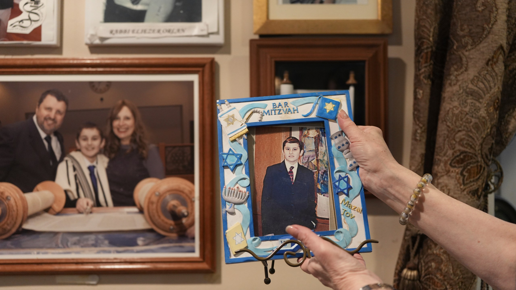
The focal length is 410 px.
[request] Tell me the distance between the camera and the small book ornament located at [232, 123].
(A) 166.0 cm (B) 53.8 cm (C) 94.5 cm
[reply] (B)
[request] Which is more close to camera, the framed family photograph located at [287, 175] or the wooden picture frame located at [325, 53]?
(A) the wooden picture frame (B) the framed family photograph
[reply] (B)
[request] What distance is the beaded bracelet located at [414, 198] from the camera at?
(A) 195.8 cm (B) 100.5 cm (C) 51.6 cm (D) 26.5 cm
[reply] (C)
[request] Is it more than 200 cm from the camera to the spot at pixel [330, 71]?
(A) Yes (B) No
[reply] (B)
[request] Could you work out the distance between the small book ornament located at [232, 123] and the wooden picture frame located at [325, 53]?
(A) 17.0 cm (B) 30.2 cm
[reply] (B)
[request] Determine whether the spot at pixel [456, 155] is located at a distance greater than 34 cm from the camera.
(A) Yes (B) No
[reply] (A)
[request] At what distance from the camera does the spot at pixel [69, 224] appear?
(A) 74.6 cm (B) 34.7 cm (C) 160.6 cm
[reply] (A)
